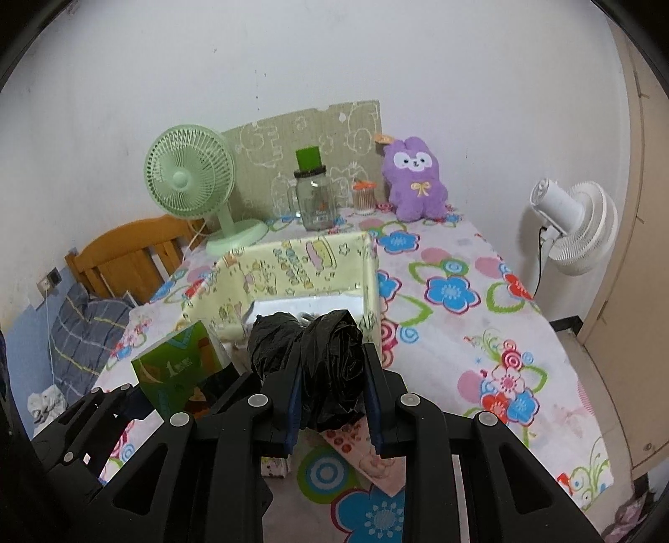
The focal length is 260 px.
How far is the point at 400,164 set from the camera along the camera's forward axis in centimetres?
52.0

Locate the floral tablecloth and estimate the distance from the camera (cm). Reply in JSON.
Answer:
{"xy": [481, 334], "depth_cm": 26.6}

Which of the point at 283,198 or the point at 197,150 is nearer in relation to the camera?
the point at 197,150

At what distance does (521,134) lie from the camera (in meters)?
0.494

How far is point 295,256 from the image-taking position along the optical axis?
327 mm

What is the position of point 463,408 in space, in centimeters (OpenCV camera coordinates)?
(12.5, 11.7, 20.2)

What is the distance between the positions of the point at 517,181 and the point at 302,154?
0.630 m

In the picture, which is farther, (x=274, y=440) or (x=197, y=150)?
(x=197, y=150)

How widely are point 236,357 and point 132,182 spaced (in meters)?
0.842

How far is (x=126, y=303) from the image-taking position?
2.689 feet

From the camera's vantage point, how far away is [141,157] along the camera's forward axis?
22.81 inches

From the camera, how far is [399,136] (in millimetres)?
560

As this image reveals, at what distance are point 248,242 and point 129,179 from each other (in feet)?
1.825

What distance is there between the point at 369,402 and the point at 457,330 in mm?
239

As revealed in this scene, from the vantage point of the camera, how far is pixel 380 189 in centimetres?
65.0

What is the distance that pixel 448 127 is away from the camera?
20.79 inches

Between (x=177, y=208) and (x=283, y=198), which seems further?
(x=283, y=198)

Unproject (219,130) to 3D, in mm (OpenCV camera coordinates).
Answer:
(-308, -424, 559)

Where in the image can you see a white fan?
(572, 226)
